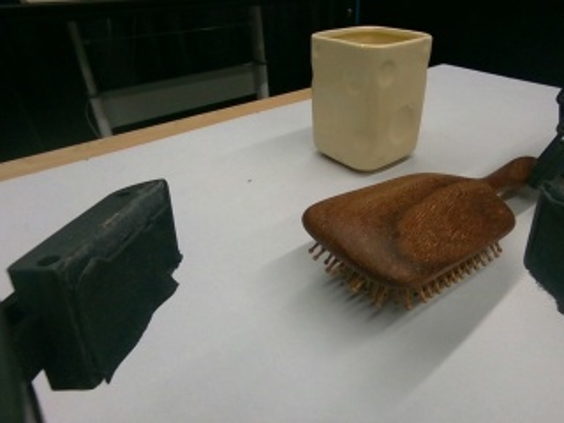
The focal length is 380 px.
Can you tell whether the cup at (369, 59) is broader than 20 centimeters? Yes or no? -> No
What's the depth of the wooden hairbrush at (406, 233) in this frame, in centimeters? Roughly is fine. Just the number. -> 20
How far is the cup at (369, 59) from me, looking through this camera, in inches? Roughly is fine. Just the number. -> 11
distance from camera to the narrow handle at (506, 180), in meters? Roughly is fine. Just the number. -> 0.29
